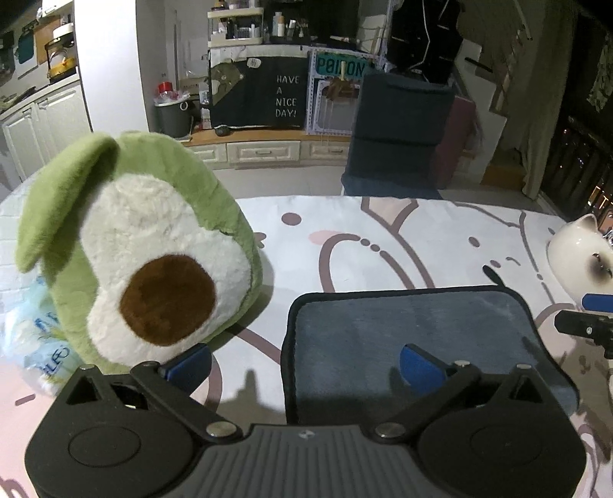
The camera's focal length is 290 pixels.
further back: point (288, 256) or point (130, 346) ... Point (288, 256)
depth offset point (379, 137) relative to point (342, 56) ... -40.5 centimeters
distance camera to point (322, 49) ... 127.1 centimeters
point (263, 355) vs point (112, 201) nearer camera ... Point (112, 201)
